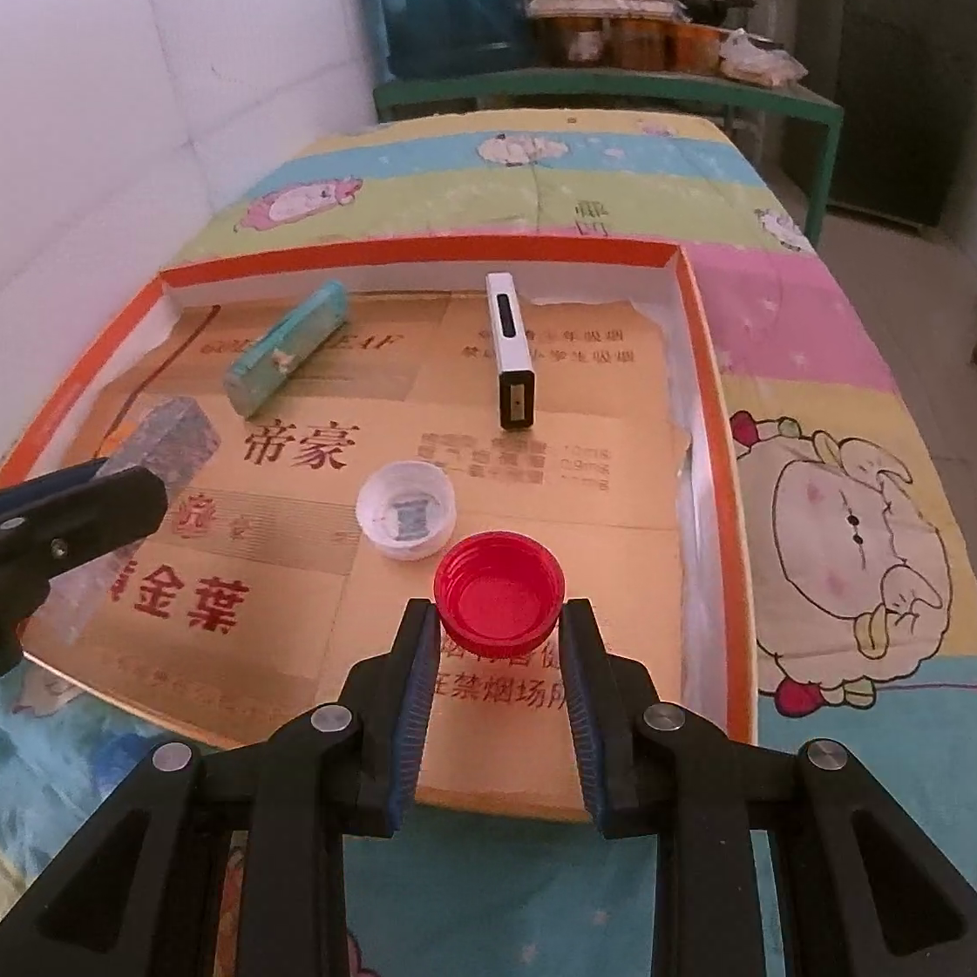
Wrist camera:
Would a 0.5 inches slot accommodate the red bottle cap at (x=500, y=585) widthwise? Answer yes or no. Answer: No
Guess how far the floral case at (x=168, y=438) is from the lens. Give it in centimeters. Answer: 13.4 centimeters
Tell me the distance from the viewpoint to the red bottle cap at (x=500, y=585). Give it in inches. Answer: 5.1 inches
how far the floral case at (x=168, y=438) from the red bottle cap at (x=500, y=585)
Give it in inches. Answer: 4.1 inches
